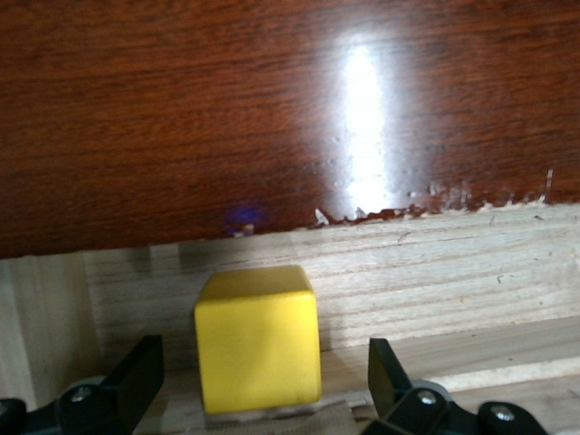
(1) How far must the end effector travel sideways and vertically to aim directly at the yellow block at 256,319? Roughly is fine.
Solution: 4 mm to the left / 20 mm up
